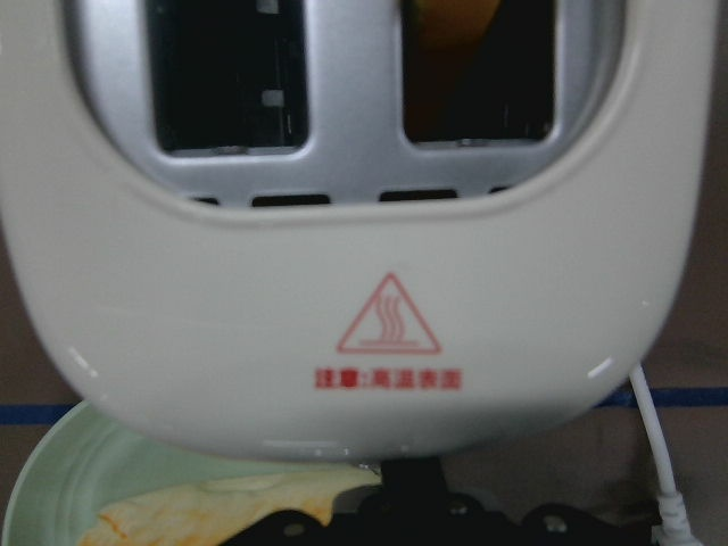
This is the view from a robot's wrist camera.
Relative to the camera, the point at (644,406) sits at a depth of 260 millimeters.
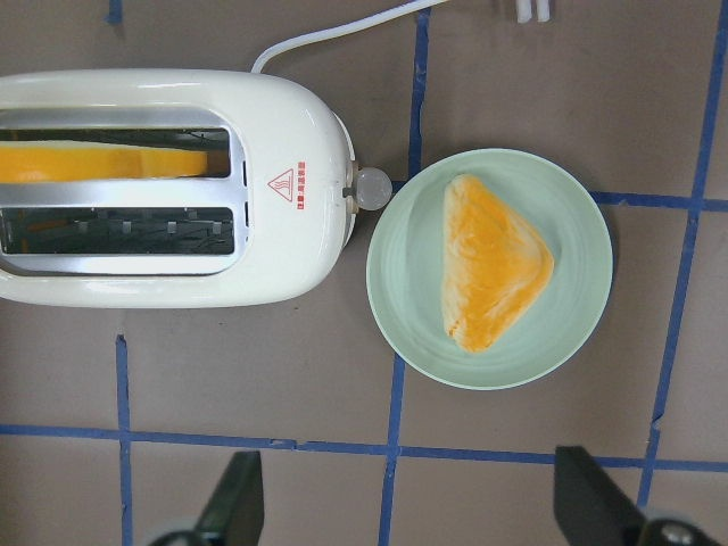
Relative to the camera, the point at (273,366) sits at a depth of 468 millimeters.
